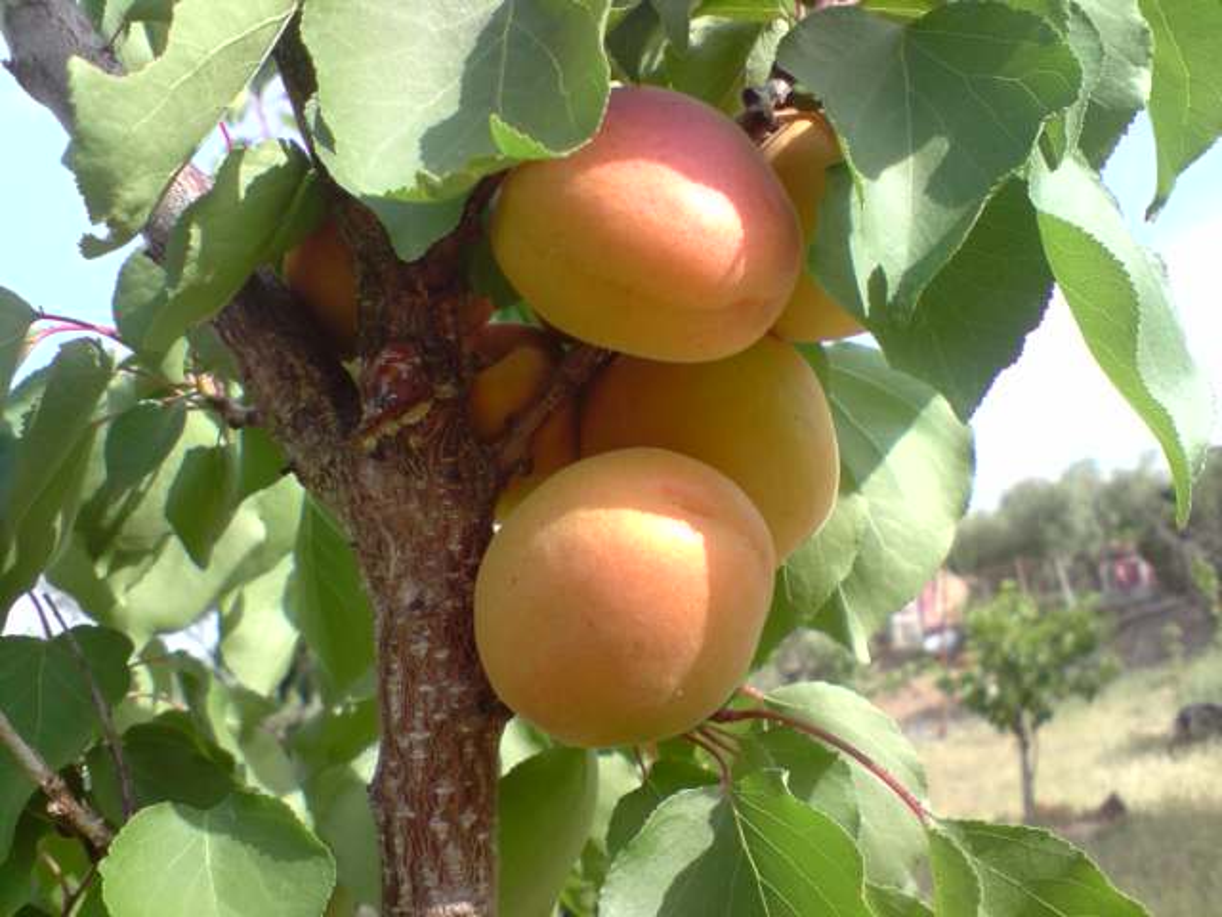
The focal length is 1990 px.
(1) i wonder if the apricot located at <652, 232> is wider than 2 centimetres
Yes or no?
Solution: Yes.
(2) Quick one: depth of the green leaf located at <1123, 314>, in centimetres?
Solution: 30.8 centimetres.
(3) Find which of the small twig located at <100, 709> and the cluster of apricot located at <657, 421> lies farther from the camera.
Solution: The small twig.
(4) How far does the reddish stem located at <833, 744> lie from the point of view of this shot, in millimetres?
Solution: 378 millimetres.
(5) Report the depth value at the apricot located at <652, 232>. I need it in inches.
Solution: 12.4 inches.
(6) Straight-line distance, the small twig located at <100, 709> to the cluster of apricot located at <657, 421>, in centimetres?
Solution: 13.6 centimetres.
